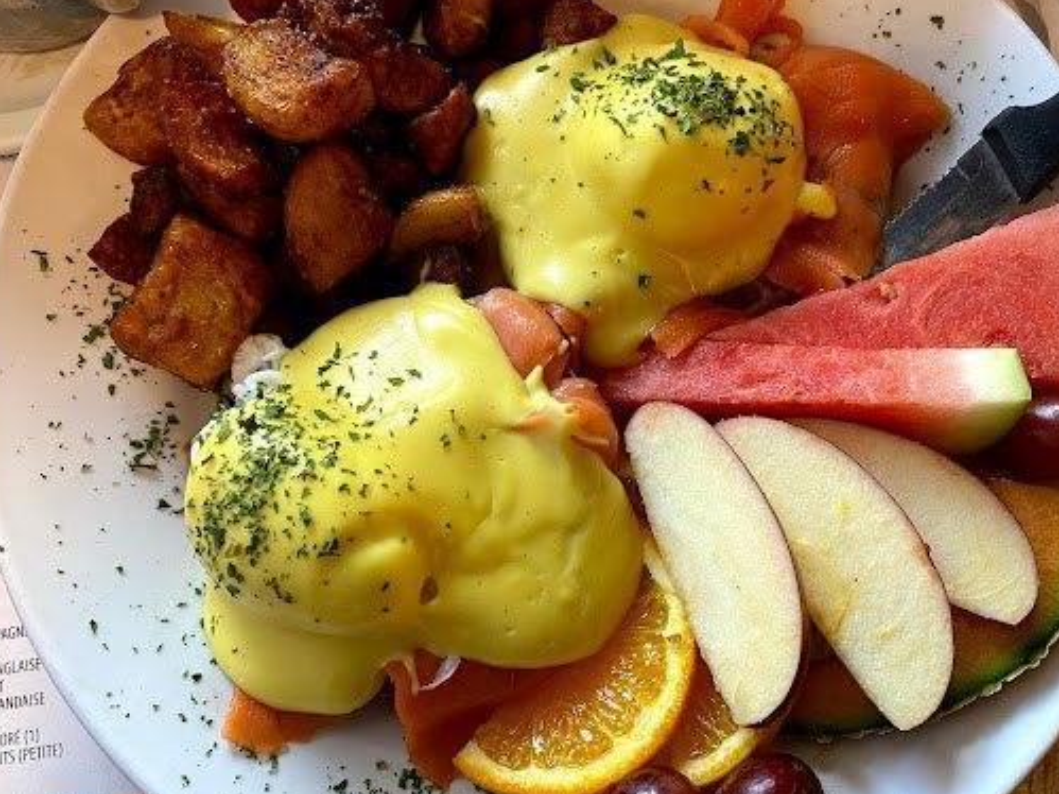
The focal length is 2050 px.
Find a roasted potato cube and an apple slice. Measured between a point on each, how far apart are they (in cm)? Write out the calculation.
Roasted potato cube: at (194, 302), depth ≈ 47.3 cm
Apple slice: at (722, 557), depth ≈ 45.4 cm
Gap across the image ≈ 13.3 cm
Depth gap = 47.3 − 45.4 = 1.9 cm
Total distance = √(gap across the image² + depth gap²) = √(13.3² + 1.9²) = 13.4 cm
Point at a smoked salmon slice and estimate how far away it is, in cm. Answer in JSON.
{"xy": [852, 158], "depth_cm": 50.1}
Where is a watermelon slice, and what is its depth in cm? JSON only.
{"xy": [1028, 298], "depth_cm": 47.7}
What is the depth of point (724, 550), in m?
0.454
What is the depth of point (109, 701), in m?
0.456
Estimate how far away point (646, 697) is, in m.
0.451
